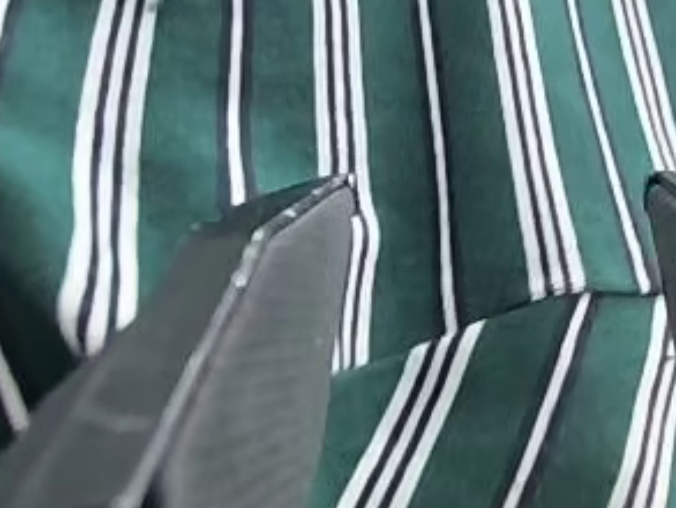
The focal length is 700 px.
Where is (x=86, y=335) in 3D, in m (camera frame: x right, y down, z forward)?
(-0.039, 0.012, 0.124)

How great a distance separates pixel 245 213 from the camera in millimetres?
86

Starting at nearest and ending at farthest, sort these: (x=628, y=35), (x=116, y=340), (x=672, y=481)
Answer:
(x=116, y=340), (x=672, y=481), (x=628, y=35)

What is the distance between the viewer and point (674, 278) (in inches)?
3.26

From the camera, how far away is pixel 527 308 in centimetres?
13.7

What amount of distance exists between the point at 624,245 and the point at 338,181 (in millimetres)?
75

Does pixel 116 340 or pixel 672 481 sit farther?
pixel 672 481

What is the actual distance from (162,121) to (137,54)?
15 millimetres

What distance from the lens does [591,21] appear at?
169 millimetres

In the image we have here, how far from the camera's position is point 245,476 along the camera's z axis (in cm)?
7.1

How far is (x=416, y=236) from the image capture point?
147mm

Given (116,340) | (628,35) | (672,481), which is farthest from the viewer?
(628,35)

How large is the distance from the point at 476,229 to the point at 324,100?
0.043 m

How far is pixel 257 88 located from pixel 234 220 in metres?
0.074

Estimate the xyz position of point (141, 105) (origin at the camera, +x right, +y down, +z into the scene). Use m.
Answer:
(-0.037, -0.029, 0.144)

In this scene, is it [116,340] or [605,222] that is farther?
[605,222]

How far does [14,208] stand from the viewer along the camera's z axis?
12.7cm

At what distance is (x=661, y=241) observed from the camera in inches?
3.55

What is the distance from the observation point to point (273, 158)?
14.7 cm

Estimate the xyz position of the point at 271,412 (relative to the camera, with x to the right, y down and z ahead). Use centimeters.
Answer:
(-0.6, 1.6, 7.5)

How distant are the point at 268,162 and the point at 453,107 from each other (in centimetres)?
4.2

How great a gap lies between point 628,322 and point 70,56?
12.0cm

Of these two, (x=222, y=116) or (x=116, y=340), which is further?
(x=222, y=116)
